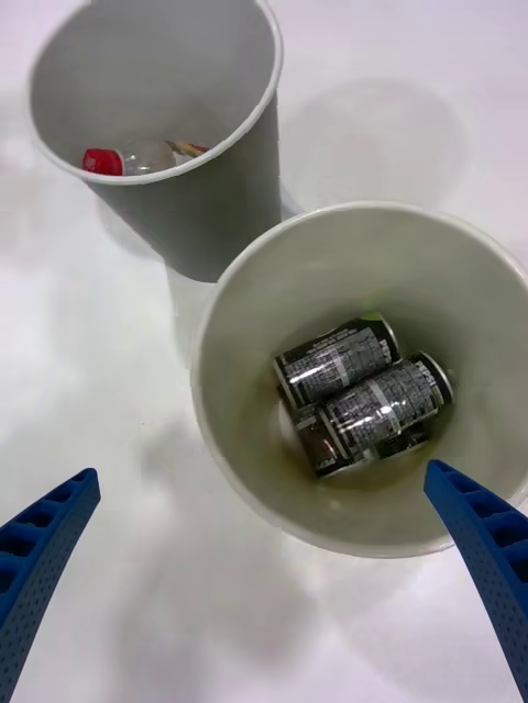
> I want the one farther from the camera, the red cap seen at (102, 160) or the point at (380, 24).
point at (380, 24)
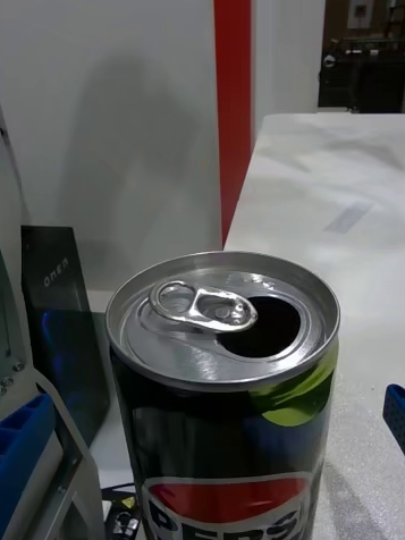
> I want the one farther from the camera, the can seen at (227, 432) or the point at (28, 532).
point at (28, 532)
